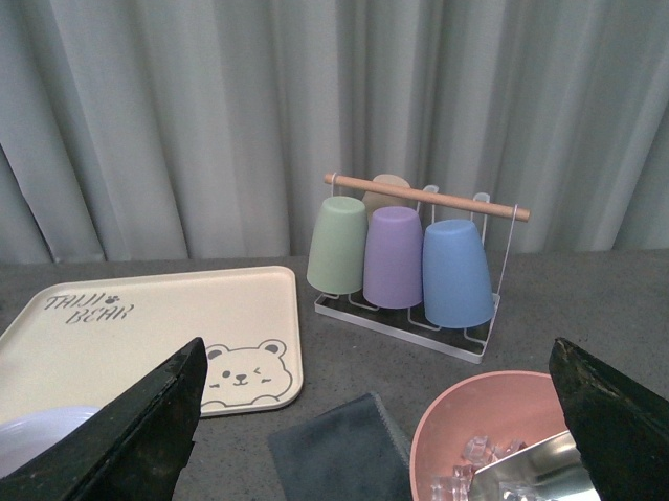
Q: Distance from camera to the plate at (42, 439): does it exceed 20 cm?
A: Yes
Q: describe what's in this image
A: A gripper's two dark fingers frame a grey tabletop with a cream bear-face tray, a rack of pastel cups, a dark folded cloth and a pink bowl holding clear cubes and a metal scoop, with a grey curtain behind.
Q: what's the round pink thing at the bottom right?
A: A bowl
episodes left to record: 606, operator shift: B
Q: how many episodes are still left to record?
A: There are 606 episodes left to record.
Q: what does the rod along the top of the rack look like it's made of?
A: Wood
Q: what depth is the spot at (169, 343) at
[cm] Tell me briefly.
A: Close to 53.3 cm.
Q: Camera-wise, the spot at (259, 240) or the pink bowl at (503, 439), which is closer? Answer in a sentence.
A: Pretty sure it's the pink bowl at (503, 439).
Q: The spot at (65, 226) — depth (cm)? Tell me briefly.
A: About 67.3 cm from the camera.
